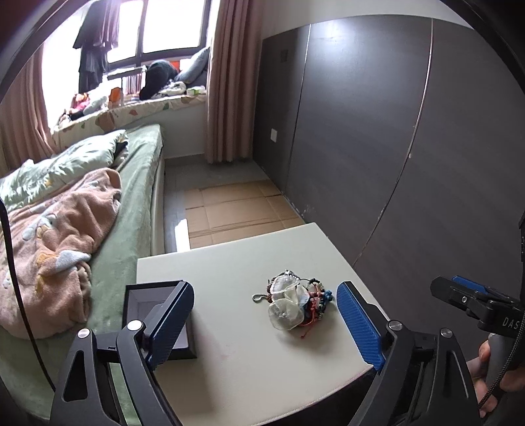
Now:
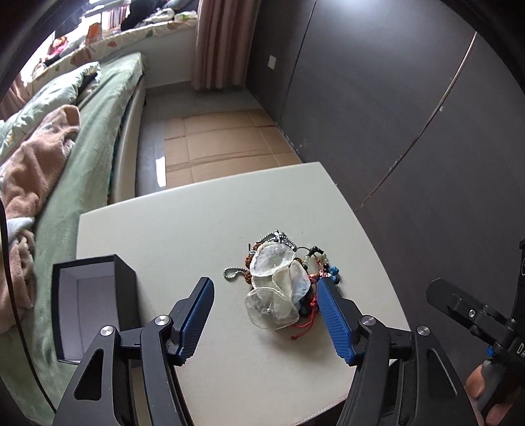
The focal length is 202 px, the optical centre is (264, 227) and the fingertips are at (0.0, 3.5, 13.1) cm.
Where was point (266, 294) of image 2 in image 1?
[281, 303]
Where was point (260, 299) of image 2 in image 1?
[278, 308]
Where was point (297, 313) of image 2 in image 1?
[302, 314]
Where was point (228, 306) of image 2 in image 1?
[256, 318]
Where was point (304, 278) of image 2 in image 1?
[305, 293]
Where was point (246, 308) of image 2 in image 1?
[269, 316]
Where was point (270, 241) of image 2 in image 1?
[282, 275]
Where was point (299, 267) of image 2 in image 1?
[302, 288]
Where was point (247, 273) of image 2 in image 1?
[268, 297]
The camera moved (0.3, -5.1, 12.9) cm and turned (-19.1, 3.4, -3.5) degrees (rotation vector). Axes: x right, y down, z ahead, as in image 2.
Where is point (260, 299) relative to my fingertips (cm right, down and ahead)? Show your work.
Match in image 1: (278, 308)
Lens distortion: small
Without the rotation = (278, 308) rotated by (19.1, -3.4, 3.5) degrees = (263, 237)
Parallax in y = 237 - 299 = -62 px
Pixels from centre = 237 - 227 = 10 px
Depth = (focal length · move down - pixels from centre · move ahead) / parallax = (202 · (-5.1) - 10 · 12.9) / (-62) = (-1030.2 - 129) / (-62) = -1159.2 / (-62) = 18.7 cm
Right of the camera ≈ -0.3 cm
Down from the camera ≈ 7.0 cm
Offset = (right, down, depth) - fingertips = (-0.3, 7.0, 18.7) - (0.0, 3.5, 13.1) = (-0.3, 3.5, 5.6) cm
If I closed now, would that point be between the fingertips? no
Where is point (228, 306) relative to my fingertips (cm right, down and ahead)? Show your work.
Match in image 1: (256, 318)
Lens distortion: small
Without the rotation = (256, 318) rotated by (19.1, -3.4, 3.5) degrees = (242, 245)
Parallax in y = 245 - 306 = -61 px
Pixels from centre = 245 - 227 = 18 px
Depth = (focal length · move down - pixels from centre · move ahead) / parallax = (202 · (-5.1) - 18 · 12.9) / (-61) = (-1030.2 - 232.2) / (-61) = -1262.4 / (-61) = 20.7 cm
Right of the camera ≈ -3.9 cm
Down from the camera ≈ 8.7 cm
Offset = (right, down, depth) - fingertips = (-3.9, 8.7, 20.7) - (0.0, 3.5, 13.1) = (-3.9, 5.2, 7.6) cm
If I closed now, would that point be between the fingertips? no
